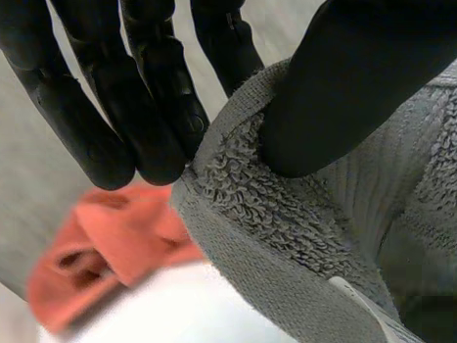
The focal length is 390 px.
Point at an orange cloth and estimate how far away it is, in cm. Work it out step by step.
Position in the image: (118, 235)
Opposite edges: (77, 203), (119, 285)
Apparent span = √((119 - 77)² + (285 - 203)²) = 92 px
True span ≈ 11.1 cm
Depth = focal length · true span / apparent span = 390 · 11.1 / 92 = 47.1 cm
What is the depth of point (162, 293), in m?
0.432
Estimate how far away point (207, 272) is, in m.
0.416
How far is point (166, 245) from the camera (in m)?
0.452
